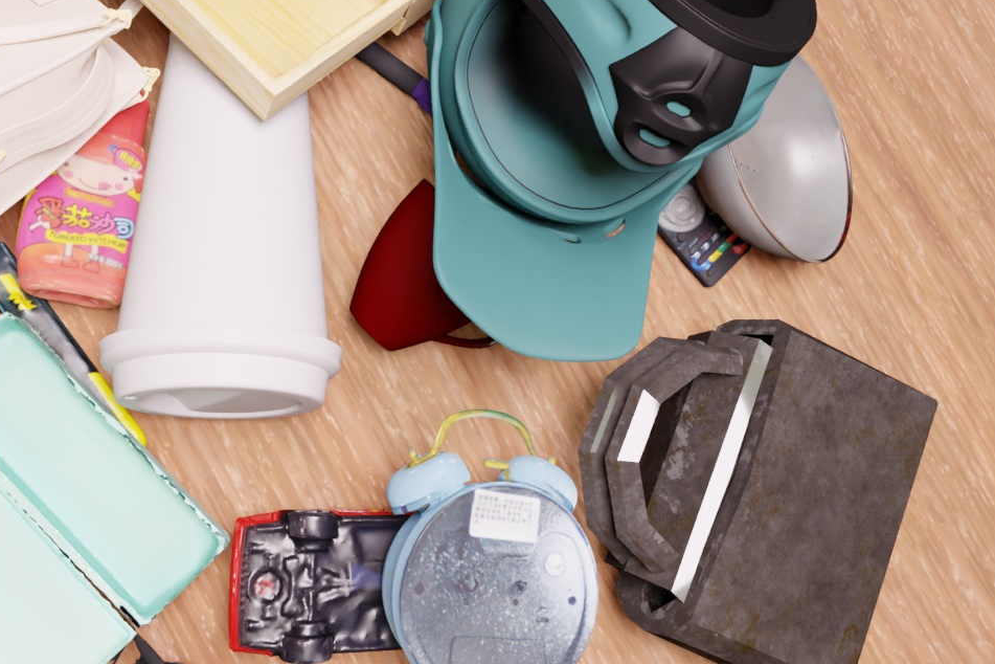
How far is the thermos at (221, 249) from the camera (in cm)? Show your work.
Edge pixels: (302, 95), (228, 418)
Real span parallel to the image plane ≈ 19.2 cm
Apparent span = √((302 − 228)² + (418 − 95)²) = 331 px
Focal length ≈ 960 px
Depth = focal length × real span / apparent span = 960 × 19.2 / 331 = 55.7 cm
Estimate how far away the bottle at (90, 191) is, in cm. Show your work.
Edge pixels: (145, 99), (107, 308)
Real span parallel to the image plane ≈ 12.7 cm
Apparent span = √((145 − 107)² + (308 − 99)²) = 212 px
Depth = focal length × real span / apparent span = 960 × 12.7 / 212 = 57.5 cm
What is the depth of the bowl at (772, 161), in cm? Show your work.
Edge pixels: (824, 86), (714, 212)
Real span parallel to the image plane ≈ 11.0 cm
Apparent span = √((824 − 714)² + (212 − 86)²) = 167 px
Depth = focal length × real span / apparent span = 960 × 11.0 / 167 = 63.2 cm
